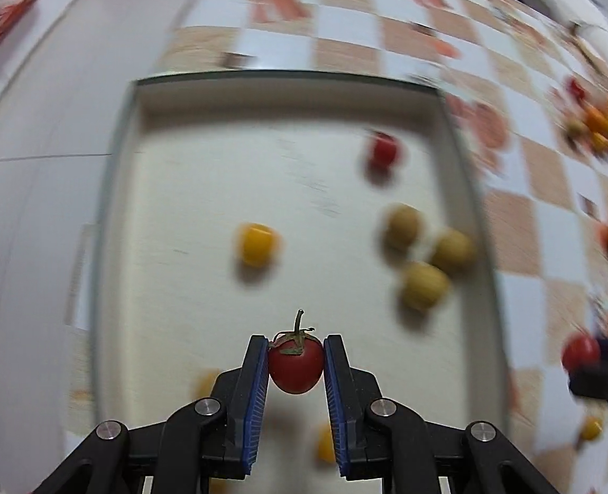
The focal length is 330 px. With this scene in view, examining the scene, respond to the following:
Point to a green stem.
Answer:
(297, 322)

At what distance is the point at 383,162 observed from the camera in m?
0.191

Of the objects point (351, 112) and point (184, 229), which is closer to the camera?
point (184, 229)

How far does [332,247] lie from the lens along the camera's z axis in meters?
0.183

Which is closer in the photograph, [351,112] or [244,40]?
[351,112]

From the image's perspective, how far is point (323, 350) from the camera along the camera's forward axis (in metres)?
0.114

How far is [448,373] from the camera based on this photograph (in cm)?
16.9

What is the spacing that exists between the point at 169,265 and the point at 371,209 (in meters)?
0.122

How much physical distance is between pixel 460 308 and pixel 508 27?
41.9cm

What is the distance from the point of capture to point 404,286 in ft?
0.553

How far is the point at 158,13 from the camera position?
1036 mm

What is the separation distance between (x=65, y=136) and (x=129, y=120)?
98.0cm

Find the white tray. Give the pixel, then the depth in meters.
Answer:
[209, 154], 0.193 meters

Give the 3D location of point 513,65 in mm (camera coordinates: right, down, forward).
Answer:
(242, -212, 278)

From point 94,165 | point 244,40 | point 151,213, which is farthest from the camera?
point 94,165

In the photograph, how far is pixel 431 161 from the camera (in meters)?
0.214

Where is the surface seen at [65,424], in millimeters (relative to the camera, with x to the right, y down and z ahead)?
(-143, 106, 135)

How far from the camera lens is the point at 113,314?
5.85 inches

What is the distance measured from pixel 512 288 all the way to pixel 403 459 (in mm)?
184
